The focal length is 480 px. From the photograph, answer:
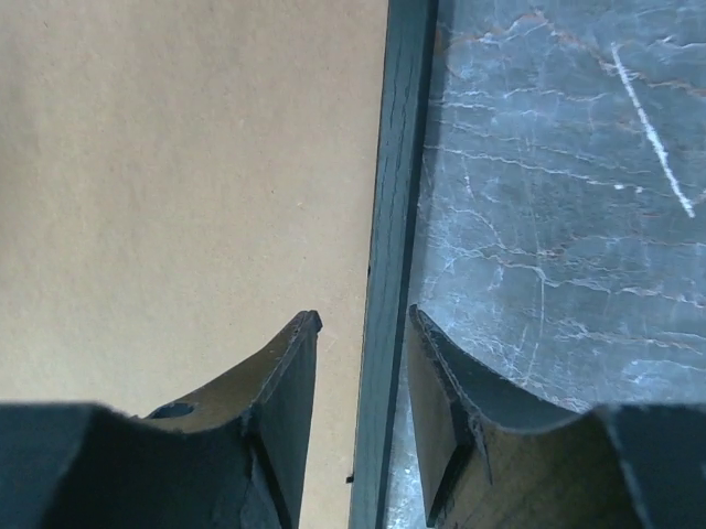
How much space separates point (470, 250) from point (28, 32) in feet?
0.812

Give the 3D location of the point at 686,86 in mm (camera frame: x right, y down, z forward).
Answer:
(116, -62, 161)

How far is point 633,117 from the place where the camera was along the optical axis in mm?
169

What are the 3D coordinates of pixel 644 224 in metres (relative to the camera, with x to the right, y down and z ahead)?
(0.112, -0.015, 0.178)

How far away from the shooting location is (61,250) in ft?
0.915

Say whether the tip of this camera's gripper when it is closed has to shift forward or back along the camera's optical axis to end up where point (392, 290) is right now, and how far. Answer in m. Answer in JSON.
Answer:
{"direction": "forward", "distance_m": 0.069}

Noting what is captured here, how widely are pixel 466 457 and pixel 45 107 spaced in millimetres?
281

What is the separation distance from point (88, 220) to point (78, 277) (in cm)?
3.8

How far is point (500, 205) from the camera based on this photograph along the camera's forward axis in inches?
7.68

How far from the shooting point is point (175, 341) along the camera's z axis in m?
0.268

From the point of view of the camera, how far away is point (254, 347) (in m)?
0.251

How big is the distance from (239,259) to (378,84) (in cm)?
10.8

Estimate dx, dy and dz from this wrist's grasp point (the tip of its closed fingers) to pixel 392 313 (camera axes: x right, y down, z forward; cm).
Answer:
(1.6, 0.6, 7.3)

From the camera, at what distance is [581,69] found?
0.170 meters

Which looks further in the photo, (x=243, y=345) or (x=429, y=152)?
(x=243, y=345)

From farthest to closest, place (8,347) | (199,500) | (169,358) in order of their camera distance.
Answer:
(8,347) → (169,358) → (199,500)

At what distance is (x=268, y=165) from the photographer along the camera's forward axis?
21.9 centimetres

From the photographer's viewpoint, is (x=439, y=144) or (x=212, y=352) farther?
(x=212, y=352)

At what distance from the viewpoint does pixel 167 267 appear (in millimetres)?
255

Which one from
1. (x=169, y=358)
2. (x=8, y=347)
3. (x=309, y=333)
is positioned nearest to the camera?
(x=309, y=333)

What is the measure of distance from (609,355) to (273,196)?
0.163 m

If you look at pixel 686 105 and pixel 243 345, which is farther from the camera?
pixel 243 345

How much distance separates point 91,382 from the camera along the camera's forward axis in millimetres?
306

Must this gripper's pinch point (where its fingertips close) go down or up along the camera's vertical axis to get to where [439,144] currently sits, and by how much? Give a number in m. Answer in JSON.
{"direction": "up", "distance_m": 0.067}

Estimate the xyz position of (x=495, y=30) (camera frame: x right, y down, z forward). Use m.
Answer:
(0.054, -0.088, 0.176)

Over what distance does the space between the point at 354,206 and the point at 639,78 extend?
118 mm

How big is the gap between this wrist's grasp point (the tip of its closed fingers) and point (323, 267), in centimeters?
7.9
